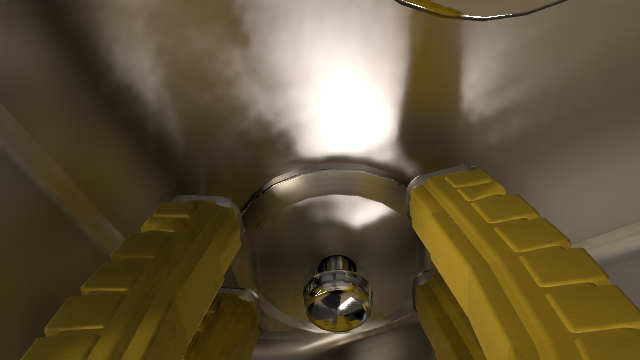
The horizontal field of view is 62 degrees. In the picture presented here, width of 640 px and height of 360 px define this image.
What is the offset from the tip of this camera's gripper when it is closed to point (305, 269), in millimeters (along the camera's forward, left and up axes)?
(19, 7, -5)

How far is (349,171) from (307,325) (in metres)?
0.062

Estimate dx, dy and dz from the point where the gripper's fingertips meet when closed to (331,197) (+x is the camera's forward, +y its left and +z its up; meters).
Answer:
(0.005, 0.000, 0.018)

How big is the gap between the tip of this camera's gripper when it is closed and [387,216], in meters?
0.022

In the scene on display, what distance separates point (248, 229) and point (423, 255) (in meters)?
0.053

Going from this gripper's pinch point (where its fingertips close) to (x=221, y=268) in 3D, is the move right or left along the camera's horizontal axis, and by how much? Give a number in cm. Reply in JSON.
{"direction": "left", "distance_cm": 2.6}

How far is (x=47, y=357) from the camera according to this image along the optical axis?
9.0 centimetres

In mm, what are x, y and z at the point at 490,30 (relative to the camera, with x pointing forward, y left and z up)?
(131, -42, 37)

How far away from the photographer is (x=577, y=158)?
15.0 centimetres

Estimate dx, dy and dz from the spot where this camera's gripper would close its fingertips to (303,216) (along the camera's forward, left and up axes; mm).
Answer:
(9, 8, 12)

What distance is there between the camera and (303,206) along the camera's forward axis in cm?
15.2

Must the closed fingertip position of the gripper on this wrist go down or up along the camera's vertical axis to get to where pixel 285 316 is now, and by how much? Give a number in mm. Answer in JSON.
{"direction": "down", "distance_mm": 23}

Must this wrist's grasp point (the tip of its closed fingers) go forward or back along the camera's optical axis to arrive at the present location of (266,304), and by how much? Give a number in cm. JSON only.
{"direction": "forward", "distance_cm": 3.0}

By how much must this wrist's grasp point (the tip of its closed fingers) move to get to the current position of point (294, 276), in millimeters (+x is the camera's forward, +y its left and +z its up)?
(21, 11, -7)

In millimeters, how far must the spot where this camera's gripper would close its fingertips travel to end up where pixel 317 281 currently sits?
7

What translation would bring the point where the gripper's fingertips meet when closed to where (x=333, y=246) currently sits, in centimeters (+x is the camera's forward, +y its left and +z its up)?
(1.4, -0.1, 0.3)

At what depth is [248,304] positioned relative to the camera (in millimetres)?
148

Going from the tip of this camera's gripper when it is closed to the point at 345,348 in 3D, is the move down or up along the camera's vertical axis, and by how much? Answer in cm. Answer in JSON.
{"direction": "down", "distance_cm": 3.7}

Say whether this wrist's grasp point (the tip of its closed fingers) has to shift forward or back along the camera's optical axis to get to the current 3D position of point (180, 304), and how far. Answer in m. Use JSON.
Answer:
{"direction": "back", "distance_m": 0.039}

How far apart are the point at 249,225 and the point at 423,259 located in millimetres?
54
